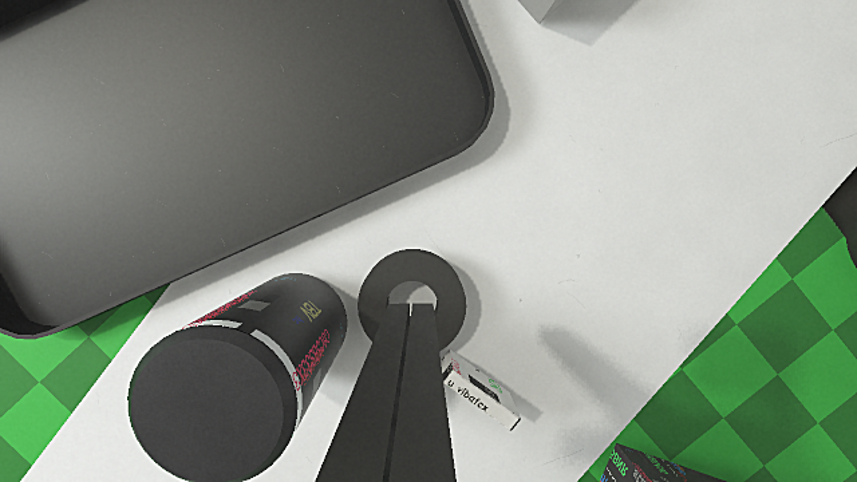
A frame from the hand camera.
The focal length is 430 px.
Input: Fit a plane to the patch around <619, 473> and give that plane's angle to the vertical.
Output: 0°
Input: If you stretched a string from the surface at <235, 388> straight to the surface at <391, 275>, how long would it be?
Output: 11.8 centimeters
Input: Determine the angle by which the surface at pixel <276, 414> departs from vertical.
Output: 88°
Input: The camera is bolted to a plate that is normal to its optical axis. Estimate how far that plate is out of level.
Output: 6°
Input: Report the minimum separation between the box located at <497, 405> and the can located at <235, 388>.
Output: 6.5 centimeters
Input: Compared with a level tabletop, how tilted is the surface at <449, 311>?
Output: 0°
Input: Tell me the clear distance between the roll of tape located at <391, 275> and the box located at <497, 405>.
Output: 0.8 centimeters
